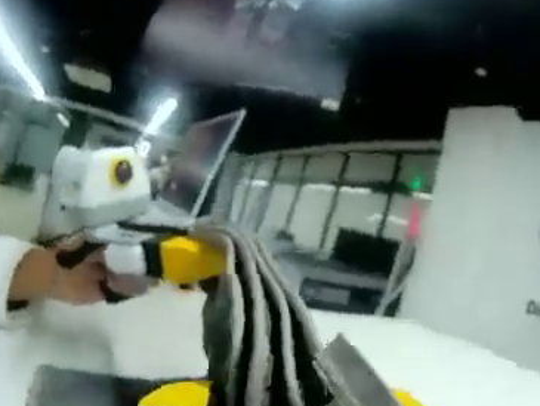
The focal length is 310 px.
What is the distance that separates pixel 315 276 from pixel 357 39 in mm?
1856

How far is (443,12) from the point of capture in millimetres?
1798

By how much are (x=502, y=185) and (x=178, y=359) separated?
109.45 inches

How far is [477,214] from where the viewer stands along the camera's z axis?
7.376ft

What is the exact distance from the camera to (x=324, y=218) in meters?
4.581

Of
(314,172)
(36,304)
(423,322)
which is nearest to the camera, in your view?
(36,304)

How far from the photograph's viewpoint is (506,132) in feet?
7.140

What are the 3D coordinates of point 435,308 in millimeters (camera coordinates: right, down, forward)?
(1416, 868, 2295)

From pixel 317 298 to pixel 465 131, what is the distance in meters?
2.071

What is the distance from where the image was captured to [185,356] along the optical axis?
1.063ft

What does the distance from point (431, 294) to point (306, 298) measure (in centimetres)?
113.9

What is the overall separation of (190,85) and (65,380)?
2.162 ft

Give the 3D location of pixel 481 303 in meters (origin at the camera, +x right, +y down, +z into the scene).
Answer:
(1.721, 0.760, 2.030)

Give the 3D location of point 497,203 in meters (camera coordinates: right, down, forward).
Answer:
(1.899, -0.052, 2.130)

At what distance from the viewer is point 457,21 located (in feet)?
5.921

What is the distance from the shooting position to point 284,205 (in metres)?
5.389

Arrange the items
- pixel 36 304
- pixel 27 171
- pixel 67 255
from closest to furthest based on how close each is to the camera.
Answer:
pixel 67 255 → pixel 36 304 → pixel 27 171

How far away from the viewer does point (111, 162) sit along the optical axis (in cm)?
24.6

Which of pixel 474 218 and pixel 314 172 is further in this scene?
pixel 314 172

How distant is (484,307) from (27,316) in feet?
9.015

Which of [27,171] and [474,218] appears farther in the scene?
[27,171]

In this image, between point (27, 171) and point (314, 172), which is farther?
point (314, 172)

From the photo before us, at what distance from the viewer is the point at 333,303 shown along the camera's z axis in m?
2.327
